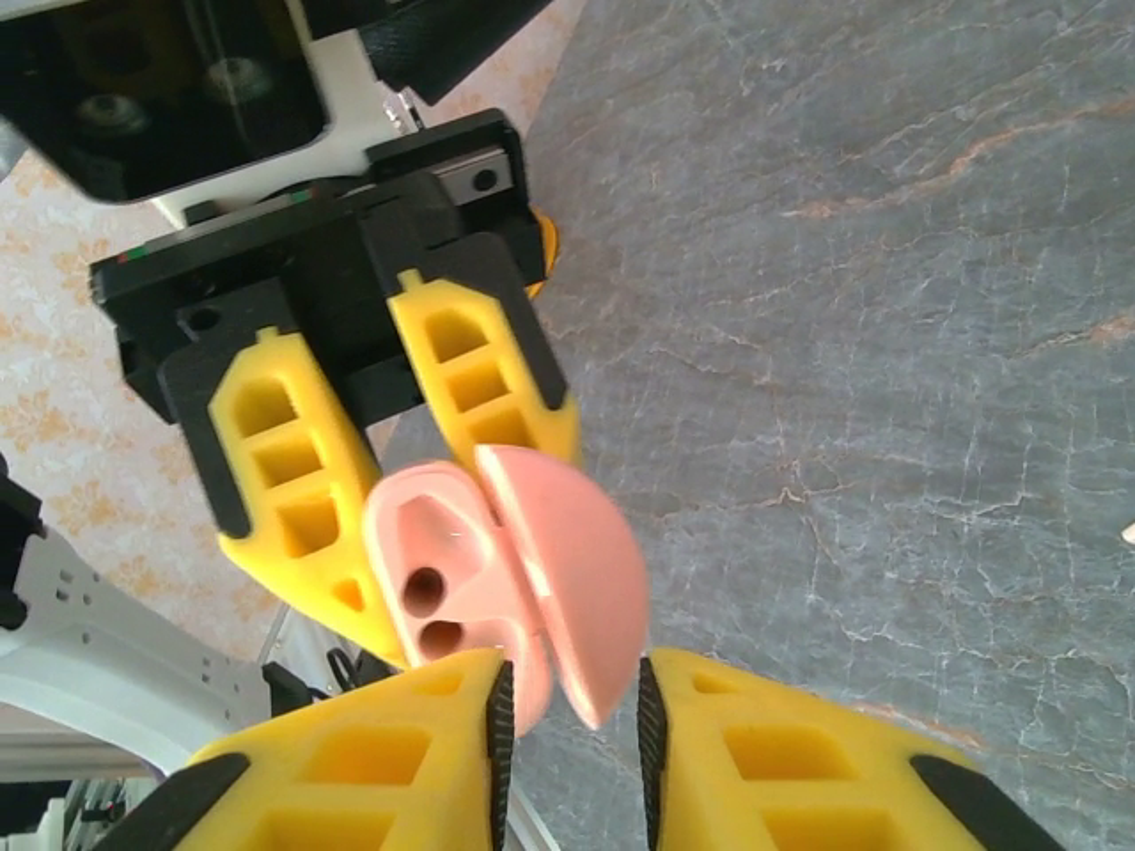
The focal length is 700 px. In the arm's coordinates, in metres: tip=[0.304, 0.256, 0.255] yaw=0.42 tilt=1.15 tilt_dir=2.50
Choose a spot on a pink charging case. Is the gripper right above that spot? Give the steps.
Pink charging case: at (435, 577)
Spot straight below the gripper: (623, 685)
Offset right in the image ≈ -0.029 m
Offset up in the image ≈ 0.018 m
Image right, in the arm's axes = (cos(yaw), sin(yaw)) = (cos(0.42), sin(0.42)) = (0.913, 0.408)
Image up, in the arm's axes = (-sin(yaw), cos(yaw)) = (-0.408, 0.913)
Move = offset right · image right + offset up · image up = -0.029 · (0.913, 0.408) + 0.018 · (-0.408, 0.913) = (-0.034, 0.005) m
Target = tip + move = (0.304, 0.256) + (-0.034, 0.005) = (0.270, 0.261) m
Length of the move = √((-0.034)² + 0.005²) = 0.034 m
Lined up (within 0.02 m)? 0.034 ≥ 0.02, so no
